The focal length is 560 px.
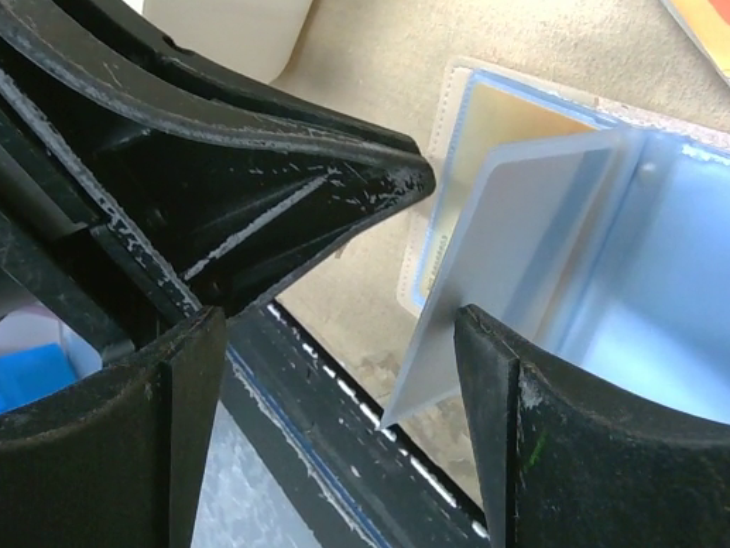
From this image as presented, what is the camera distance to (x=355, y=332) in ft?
0.91

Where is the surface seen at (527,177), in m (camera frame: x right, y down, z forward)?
(0.038, -0.023, 0.131)

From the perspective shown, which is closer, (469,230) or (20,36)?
(20,36)

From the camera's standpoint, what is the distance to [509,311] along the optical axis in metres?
0.17

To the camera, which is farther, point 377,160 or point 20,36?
point 377,160

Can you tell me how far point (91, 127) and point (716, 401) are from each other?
6.71 inches

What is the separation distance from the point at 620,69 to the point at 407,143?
0.06 m

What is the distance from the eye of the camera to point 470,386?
13.4 centimetres

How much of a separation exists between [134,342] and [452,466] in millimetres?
154

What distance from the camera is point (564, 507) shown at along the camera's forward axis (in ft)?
0.26

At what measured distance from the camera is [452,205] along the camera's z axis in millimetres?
210

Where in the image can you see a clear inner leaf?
(518, 249)

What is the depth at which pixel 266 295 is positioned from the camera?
0.541 feet

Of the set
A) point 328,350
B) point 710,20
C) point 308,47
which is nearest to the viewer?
point 710,20

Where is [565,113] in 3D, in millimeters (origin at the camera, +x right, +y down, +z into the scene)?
(61, -49, 168)

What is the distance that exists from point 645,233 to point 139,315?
14.1 cm

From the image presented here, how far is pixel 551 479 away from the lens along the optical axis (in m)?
0.08

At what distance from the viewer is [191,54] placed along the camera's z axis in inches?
5.85
